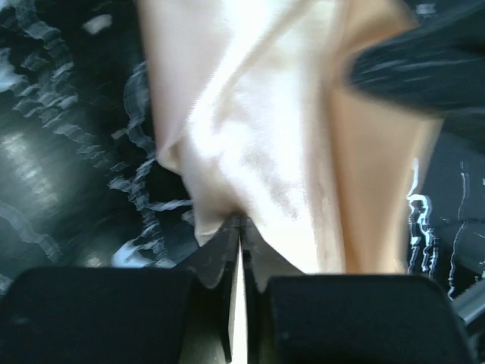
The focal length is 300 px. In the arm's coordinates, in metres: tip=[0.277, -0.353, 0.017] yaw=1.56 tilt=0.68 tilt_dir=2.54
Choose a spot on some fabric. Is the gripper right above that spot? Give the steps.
Fabric: pixel (263, 125)
Going straight down, the gripper lands at: (234, 217)
Offset right in the picture ≈ 0.012 m
Offset up in the picture ≈ 0.048 m
Picture right, in the arm's axes = (cos(yaw), sin(yaw)) = (cos(1.56), sin(1.56)) = (0.011, 1.000)
Picture up, in the arm's axes = (-sin(yaw), cos(yaw)) = (-1.000, 0.011)
Move = offset right * picture right + offset up * picture up = 0.012 * (0.011, 1.000) + 0.048 * (-1.000, 0.011) = (-0.048, 0.013) m
Target = tip + move = (0.277, -0.353) + (-0.048, 0.013) = (0.229, -0.340) m
Length of the move = sqrt((-0.048)^2 + 0.013^2) = 0.050 m
Lined up (within 0.02 m)? 0.050 >= 0.02, so no
